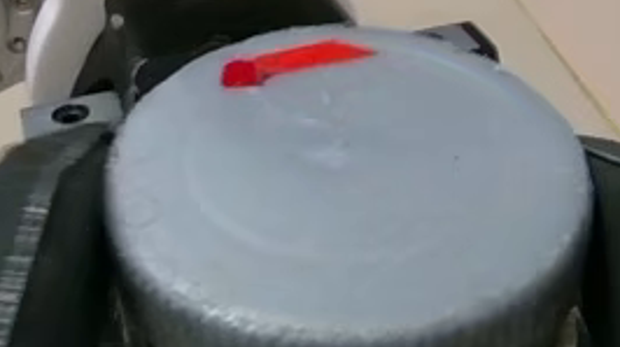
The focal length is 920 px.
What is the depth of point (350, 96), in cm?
9.5
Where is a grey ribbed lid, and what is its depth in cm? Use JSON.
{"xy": [350, 238], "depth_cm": 8.0}
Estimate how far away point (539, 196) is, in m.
0.084
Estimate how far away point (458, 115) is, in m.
0.092
